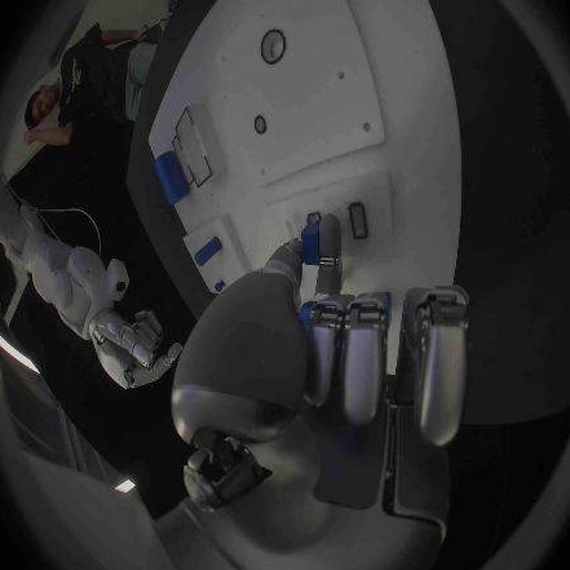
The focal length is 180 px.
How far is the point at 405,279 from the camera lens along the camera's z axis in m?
0.123

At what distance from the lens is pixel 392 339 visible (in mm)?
162

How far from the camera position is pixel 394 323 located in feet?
0.495

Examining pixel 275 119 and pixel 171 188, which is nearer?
pixel 275 119

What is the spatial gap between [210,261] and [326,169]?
8.34 inches

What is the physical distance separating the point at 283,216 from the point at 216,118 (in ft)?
0.350

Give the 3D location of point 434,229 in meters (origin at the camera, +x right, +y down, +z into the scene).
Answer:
(0.103, -0.030, 0.090)

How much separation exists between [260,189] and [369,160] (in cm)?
9.9

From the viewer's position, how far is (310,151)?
104mm

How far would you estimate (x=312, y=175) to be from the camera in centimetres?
12.2

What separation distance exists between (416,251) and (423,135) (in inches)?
2.62

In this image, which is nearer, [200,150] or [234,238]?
[200,150]

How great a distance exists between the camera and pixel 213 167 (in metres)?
0.150

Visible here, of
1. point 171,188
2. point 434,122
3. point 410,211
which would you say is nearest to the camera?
point 434,122

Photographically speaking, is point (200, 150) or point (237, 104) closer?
point (237, 104)

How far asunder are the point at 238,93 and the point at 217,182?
88 mm

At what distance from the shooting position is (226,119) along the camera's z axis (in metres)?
0.130

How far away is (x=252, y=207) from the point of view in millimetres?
173

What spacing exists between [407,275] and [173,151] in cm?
29.8

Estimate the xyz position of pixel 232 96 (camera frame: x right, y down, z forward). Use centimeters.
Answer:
(-4.8, -12.7, 11.1)

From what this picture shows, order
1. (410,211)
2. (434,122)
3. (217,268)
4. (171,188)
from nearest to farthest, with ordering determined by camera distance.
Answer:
(434,122), (410,211), (171,188), (217,268)

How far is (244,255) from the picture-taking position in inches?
8.65

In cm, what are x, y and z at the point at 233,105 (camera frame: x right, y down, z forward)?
(-4.6, -12.1, 11.5)
